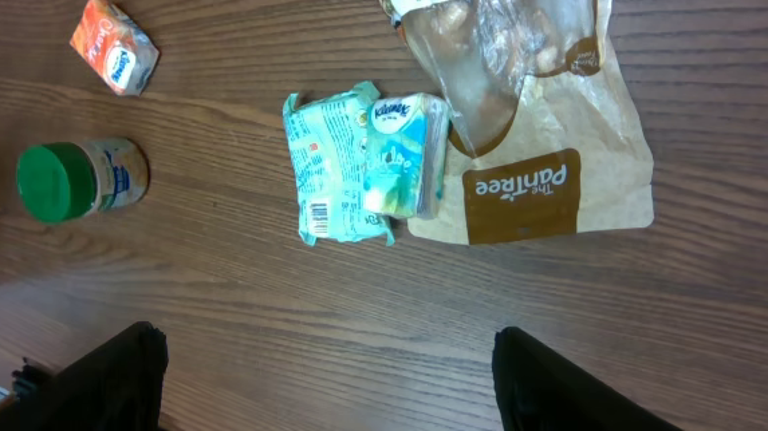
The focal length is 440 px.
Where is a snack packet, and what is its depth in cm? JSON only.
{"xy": [110, 42], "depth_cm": 37.1}
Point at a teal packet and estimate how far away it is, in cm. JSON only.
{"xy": [325, 125], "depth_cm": 30.4}
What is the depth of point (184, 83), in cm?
38.6
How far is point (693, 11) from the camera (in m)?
0.242
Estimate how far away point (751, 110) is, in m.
0.240
